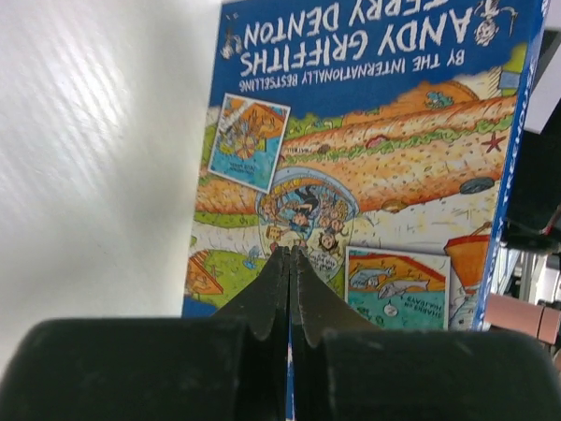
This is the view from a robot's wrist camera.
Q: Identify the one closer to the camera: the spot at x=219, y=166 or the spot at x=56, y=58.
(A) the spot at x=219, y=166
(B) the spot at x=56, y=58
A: B
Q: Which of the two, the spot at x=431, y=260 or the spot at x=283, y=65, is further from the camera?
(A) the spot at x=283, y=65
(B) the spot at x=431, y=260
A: A
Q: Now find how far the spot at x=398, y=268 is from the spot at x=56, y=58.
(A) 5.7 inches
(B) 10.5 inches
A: A
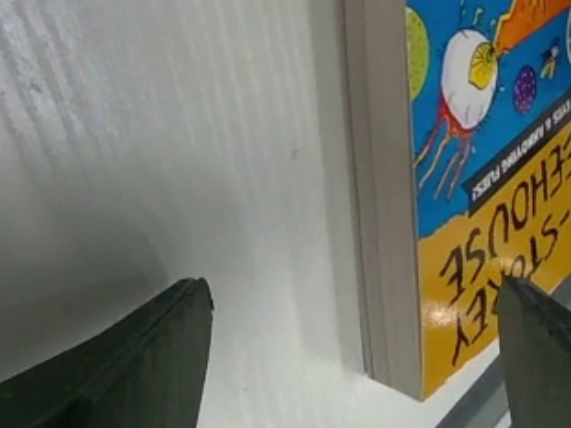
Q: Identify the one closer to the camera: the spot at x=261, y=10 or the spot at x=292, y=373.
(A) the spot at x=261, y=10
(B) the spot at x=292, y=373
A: A
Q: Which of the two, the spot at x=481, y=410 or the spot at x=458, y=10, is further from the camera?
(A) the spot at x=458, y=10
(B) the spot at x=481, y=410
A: B
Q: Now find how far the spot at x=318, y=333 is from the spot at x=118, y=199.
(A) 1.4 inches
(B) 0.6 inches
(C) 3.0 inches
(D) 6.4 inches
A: C
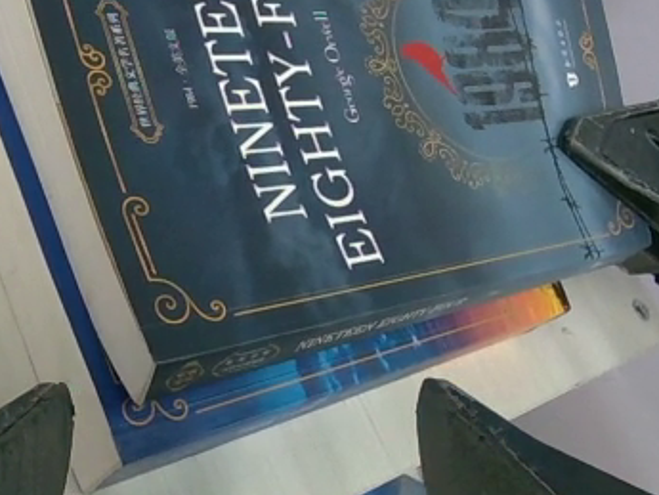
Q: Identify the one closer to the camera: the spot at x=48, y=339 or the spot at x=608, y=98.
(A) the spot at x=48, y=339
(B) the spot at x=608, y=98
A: A
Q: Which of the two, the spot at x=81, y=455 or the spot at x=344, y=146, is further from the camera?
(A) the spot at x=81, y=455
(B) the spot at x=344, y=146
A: B
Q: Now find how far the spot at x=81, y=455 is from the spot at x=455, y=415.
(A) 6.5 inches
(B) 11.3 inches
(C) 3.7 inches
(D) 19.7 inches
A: C
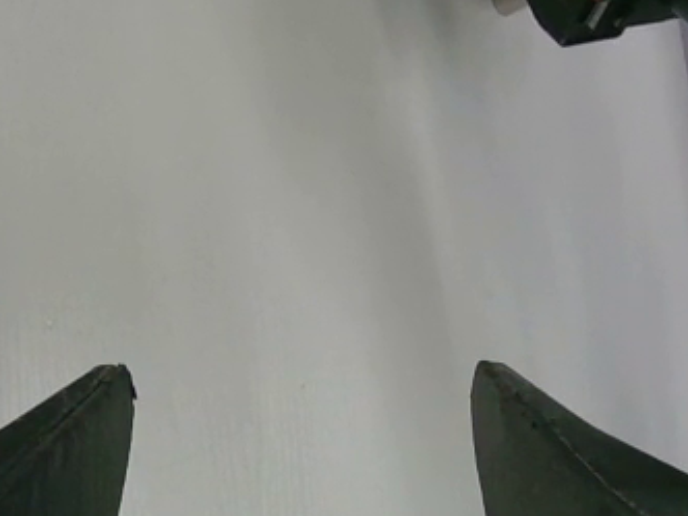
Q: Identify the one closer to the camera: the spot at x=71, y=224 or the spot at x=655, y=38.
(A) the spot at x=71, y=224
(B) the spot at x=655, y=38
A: A
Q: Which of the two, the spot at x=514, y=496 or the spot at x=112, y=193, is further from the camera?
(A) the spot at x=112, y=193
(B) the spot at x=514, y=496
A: A
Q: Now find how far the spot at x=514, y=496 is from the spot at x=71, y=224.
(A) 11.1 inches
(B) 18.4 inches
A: A
